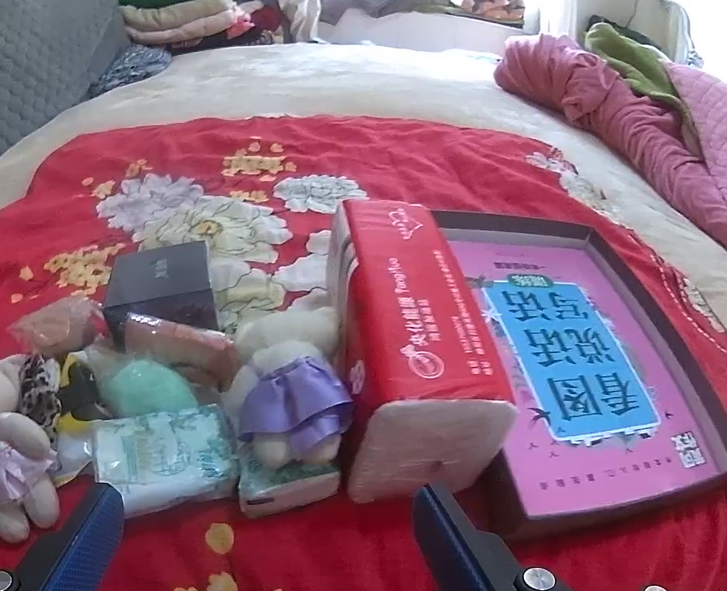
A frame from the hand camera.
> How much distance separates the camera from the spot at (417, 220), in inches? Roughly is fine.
Roughly 12 in.
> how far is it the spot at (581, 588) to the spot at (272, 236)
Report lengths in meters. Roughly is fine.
It comes to 0.38 m.
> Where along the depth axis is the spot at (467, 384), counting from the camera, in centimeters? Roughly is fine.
Looks like 19 cm.
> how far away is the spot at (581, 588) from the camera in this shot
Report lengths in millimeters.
187 mm or so.
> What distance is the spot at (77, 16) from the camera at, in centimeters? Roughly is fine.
Maybe 106 cm.
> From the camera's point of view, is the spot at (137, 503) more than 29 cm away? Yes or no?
No
